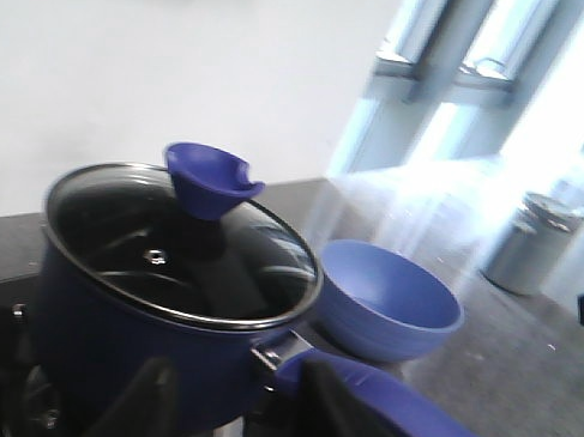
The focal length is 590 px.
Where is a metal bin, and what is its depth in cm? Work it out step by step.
Location: (535, 238)
Edge pixels: (507, 291), (559, 201)
Size in pixels = sqrt((559 - 507)^2 + (291 - 201)^2) = 104 px
Real size: about 14.2 cm
Depth = focal length * real size / size in pixels = 590 * 14.2 / 104 = 80.6 cm
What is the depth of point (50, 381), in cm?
33.1
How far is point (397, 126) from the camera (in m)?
1.832
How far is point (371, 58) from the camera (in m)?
0.877
